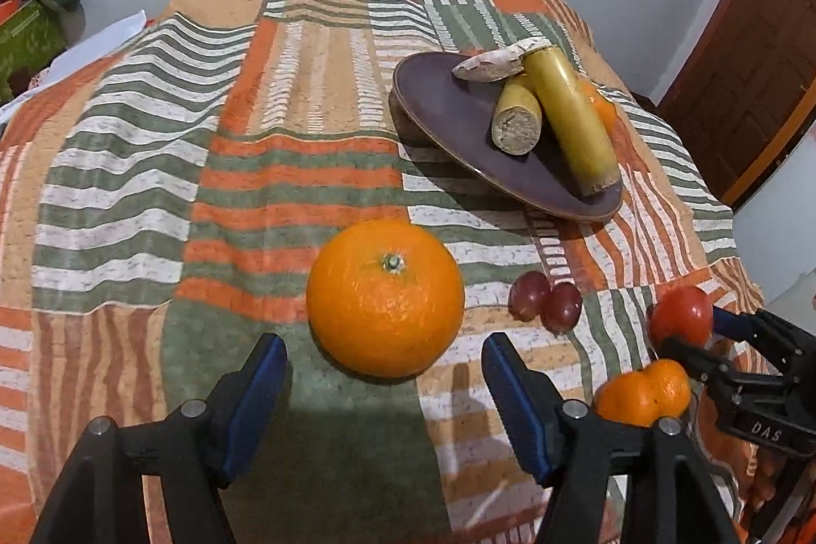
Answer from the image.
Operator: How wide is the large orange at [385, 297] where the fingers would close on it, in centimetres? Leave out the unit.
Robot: 6.1
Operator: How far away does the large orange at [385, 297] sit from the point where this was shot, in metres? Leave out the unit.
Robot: 0.119
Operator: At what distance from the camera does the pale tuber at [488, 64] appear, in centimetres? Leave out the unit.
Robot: 23.6
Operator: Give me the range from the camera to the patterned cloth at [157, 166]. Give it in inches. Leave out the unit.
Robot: 6.2
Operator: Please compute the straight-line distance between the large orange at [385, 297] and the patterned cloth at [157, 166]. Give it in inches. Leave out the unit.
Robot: 5.6
